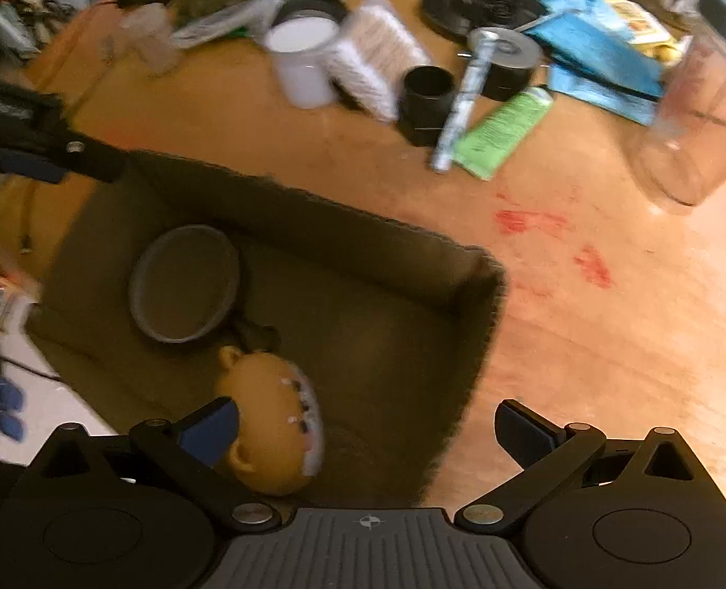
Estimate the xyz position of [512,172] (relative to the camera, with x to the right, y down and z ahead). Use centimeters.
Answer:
(9.9, -8.3, 23.9)

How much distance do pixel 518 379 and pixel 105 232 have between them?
0.261 meters

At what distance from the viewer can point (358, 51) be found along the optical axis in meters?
0.202

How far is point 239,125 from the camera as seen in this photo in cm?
26.9

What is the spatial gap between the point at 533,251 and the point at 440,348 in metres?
0.085

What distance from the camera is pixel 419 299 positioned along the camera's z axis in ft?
0.682

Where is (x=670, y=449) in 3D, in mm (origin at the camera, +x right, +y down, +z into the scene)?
(72, 36, 65)

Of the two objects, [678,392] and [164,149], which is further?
[164,149]

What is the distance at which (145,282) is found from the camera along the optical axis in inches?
8.90

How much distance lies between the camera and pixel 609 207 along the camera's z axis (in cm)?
22.6

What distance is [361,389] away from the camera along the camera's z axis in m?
0.200

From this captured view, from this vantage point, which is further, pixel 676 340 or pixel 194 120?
pixel 194 120

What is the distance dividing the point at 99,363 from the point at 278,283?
0.449 feet

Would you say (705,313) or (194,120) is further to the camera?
(194,120)

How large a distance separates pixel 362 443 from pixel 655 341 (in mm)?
190

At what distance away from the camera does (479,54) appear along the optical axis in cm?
21.5

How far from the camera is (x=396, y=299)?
0.215 meters

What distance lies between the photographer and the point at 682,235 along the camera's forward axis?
8.46 inches

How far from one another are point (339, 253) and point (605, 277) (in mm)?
164

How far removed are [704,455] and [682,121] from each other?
21.8 centimetres

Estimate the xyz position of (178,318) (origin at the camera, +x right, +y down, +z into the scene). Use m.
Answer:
(-0.112, 0.013, 0.218)
